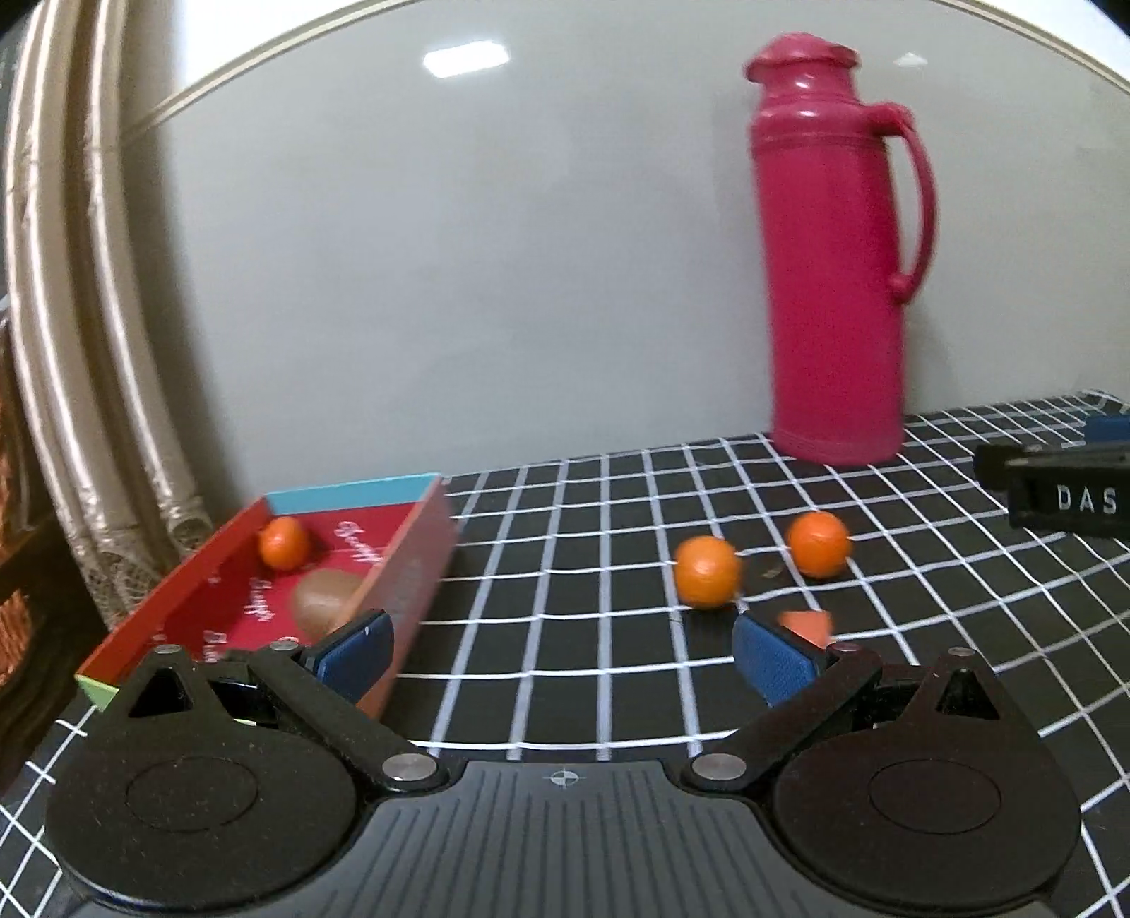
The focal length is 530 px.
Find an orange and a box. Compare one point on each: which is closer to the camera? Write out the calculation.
Orange: pixel (708, 568), depth ≈ 26.6 cm
Box: pixel (374, 527), depth ≈ 39.2 cm
Comparison: 26.6 < 39.2
Answer: orange
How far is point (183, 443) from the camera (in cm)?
57.2
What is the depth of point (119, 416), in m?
0.465
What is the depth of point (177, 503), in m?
0.521
